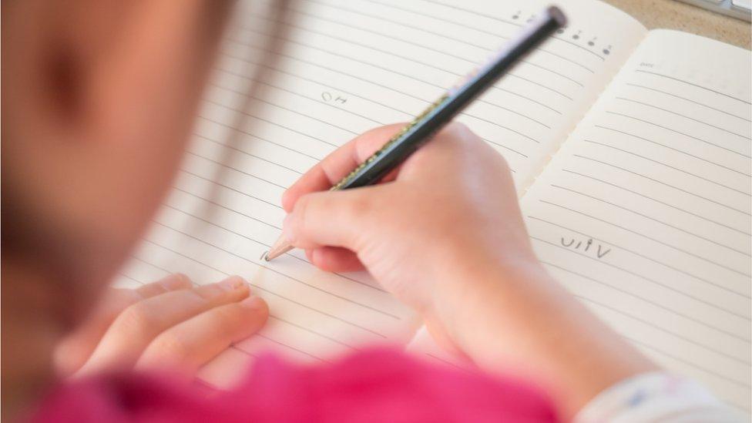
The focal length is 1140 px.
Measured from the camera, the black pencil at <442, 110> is 44.5 cm away.
